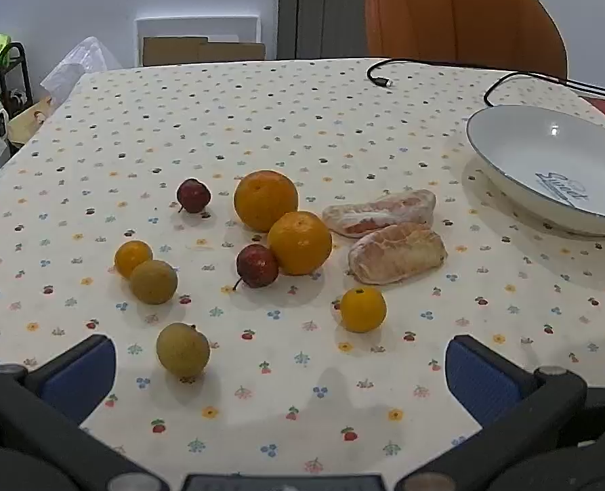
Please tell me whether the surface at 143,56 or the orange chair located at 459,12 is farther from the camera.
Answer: the surface at 143,56
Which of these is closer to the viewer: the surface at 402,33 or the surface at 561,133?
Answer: the surface at 561,133
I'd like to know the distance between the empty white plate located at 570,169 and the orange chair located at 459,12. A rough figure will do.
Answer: 20 in
